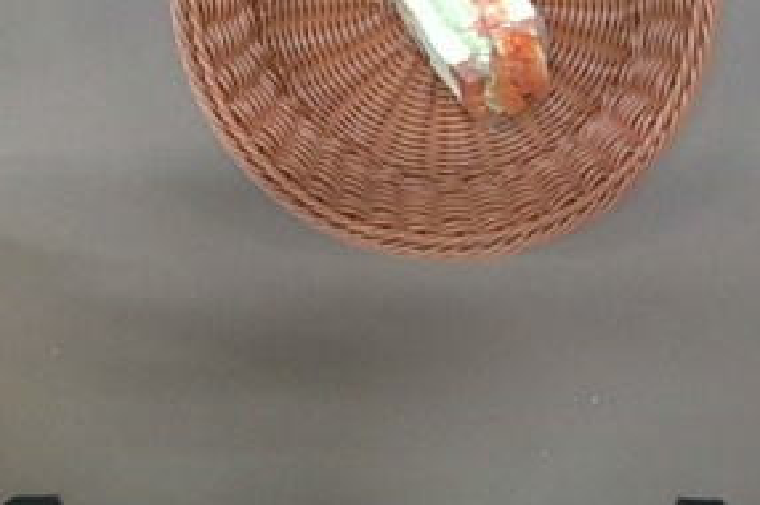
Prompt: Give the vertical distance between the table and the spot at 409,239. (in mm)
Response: 61 mm

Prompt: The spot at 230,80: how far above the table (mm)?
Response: 44 mm

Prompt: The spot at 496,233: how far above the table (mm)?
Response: 52 mm

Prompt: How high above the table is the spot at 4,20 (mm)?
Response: 0 mm

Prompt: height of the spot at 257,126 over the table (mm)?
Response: 43 mm

